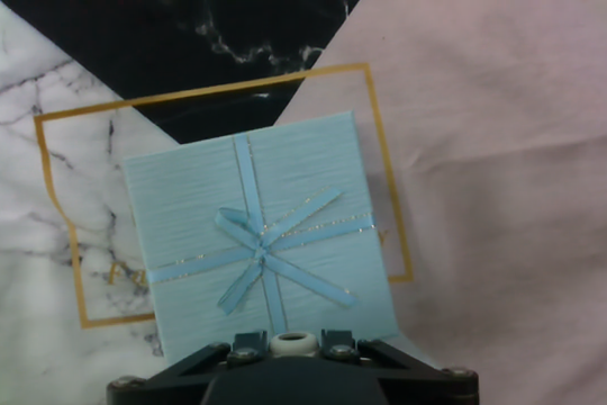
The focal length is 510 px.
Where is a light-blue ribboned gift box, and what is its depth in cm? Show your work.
Location: (252, 201)
Endpoints: (147, 270), (372, 223)
Span in the image = sqrt((372 - 147)**2 + (270 - 223)**2) = 230 px
Actual span ~ 15.2 cm
Distance = focal length * actual span / span in the image = 510 * 15.2 / 230 = 33.7 cm
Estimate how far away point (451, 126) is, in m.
0.404
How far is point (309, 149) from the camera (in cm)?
34.0
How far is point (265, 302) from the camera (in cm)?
34.0
